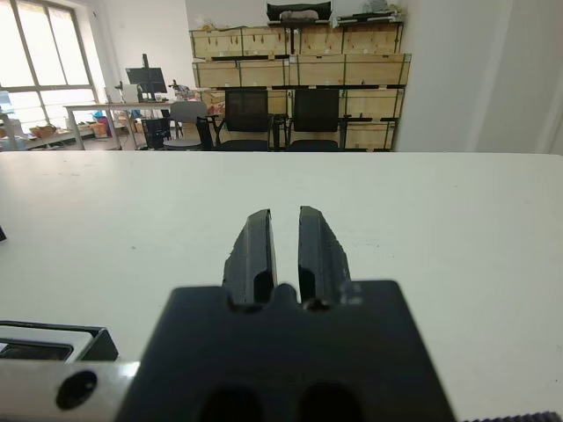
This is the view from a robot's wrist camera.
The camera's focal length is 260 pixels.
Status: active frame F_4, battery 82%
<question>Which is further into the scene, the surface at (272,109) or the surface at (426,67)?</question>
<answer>surface at (272,109)</answer>
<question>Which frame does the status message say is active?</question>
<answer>The active frame is F_4.</answer>
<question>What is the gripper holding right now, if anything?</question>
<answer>Nothing, it is empty.</answer>
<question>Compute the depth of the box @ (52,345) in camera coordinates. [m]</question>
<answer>0.12</answer>
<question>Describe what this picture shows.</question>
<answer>A dark two-fingered gripper points out over a mostly bare white table, with office chairs, a desk with a monitor and stacked wooden crates in the background.</answer>
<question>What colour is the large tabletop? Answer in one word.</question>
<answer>White</answer>
